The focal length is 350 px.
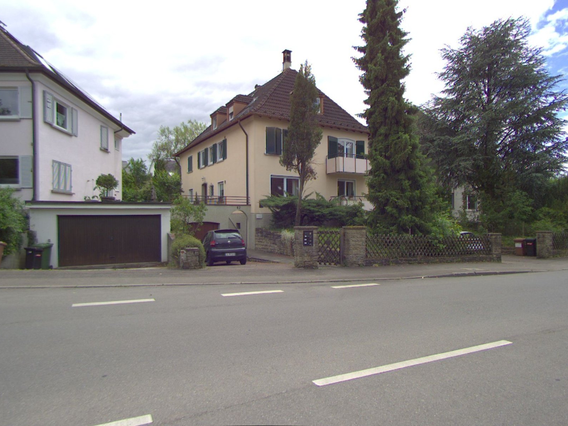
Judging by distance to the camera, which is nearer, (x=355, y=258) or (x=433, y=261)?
(x=355, y=258)

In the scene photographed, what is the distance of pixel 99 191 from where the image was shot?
60.3 ft

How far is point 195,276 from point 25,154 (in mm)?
10427

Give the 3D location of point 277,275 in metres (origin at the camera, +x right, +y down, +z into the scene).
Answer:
(-0.19, 1.72, 9.99)

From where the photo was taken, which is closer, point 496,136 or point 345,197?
point 345,197

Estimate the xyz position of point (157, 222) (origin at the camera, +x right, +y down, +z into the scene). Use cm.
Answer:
(-583, 40, 1584)

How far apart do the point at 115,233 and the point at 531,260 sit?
718 inches

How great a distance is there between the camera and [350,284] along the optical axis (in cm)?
902

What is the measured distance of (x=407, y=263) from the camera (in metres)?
12.8

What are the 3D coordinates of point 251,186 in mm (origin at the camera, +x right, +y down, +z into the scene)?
(-1935, -1507, 20772)

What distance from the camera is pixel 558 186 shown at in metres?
23.6

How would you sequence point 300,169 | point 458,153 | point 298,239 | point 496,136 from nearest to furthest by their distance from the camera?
point 298,239 → point 300,169 → point 496,136 → point 458,153

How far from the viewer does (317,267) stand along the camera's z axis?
11.7 meters

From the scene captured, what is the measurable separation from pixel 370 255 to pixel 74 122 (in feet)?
51.7

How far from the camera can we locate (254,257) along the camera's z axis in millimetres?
16355

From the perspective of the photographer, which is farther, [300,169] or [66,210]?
[300,169]

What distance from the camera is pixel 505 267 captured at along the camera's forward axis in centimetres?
1273

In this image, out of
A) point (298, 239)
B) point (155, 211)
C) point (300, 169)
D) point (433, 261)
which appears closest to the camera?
point (298, 239)

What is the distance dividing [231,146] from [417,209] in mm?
12898

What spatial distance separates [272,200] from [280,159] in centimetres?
213

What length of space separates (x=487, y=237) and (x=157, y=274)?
13736mm

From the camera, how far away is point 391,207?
47.1 feet

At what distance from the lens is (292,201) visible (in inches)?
771
